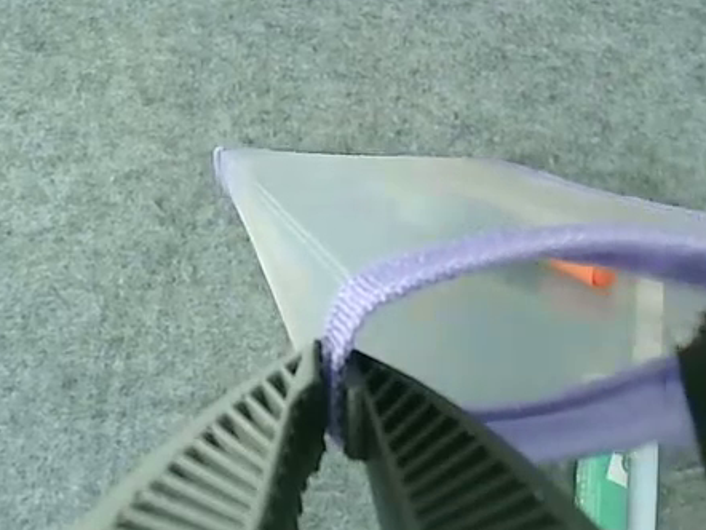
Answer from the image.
Checking: how far is the spot at pixel [398, 268] from my camera right now? Answer in a sentence. The distance between the lens and the spot at pixel [398, 268] is 13.5 cm.
Determine whether the spot at pixel [647, 174] is located at a distance greater than 20 cm from the camera. yes
Estimate depth: the spot at pixel [396, 494]. Answer in a sentence. The camera is separated from the spot at pixel [396, 494] by 9.7 cm.
